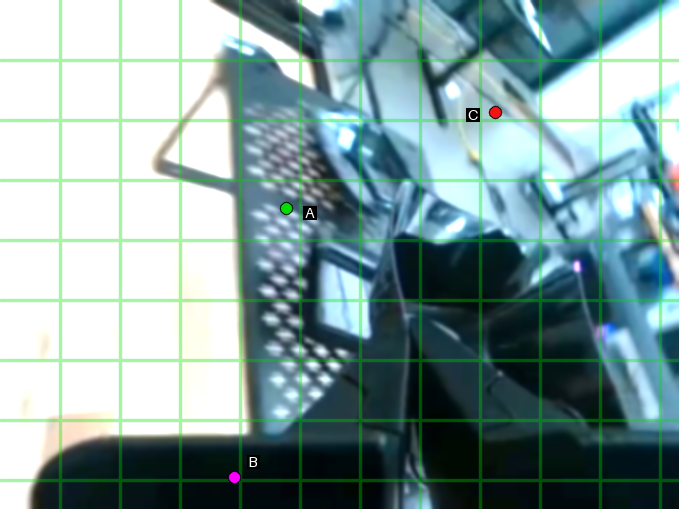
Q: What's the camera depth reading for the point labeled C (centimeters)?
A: I'd say 381 cm.
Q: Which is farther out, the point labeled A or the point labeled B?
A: It would be the point labeled A.
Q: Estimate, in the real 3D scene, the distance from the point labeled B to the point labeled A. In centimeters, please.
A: Around 26 cm, point to point.
